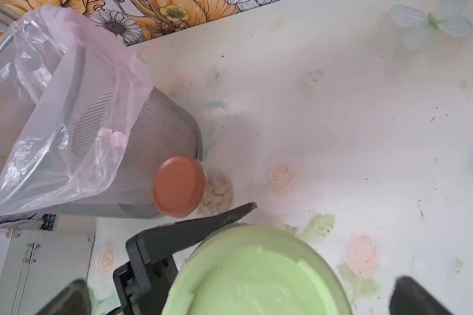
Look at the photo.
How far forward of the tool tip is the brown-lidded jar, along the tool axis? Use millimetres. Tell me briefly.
291 mm ahead.
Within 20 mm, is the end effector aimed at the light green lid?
No.
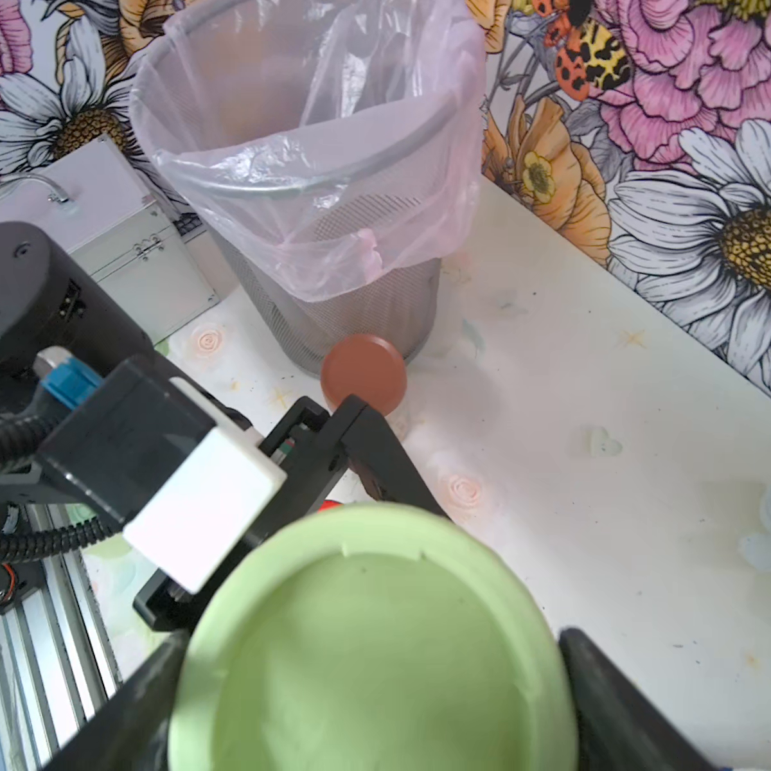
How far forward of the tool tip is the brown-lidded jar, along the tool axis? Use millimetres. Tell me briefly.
314 mm ahead.
